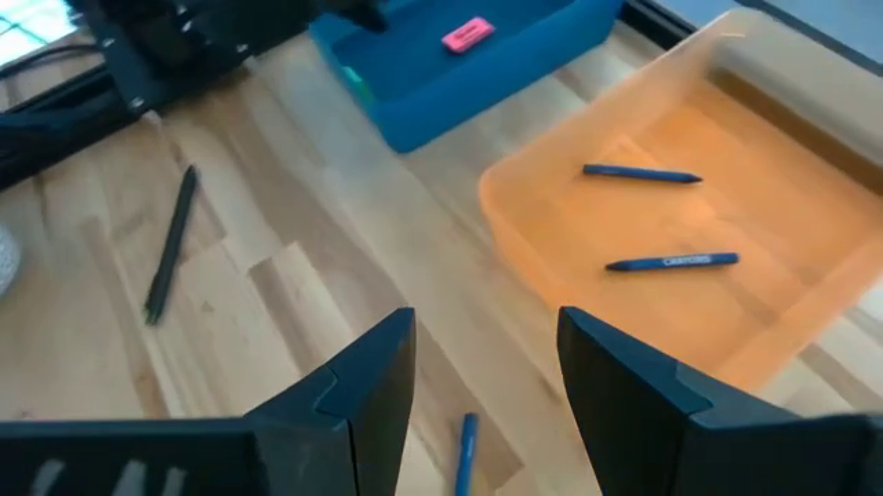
Is the blue crayon at [704, 259] most distant from the right or left edge of the photo? Format: JSON -> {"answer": "left"}
If someone looks at a mirrored copy of this photo, which side, right or left, should they search for the blue crayon at [704, 259]? Format: JSON -> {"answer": "left"}
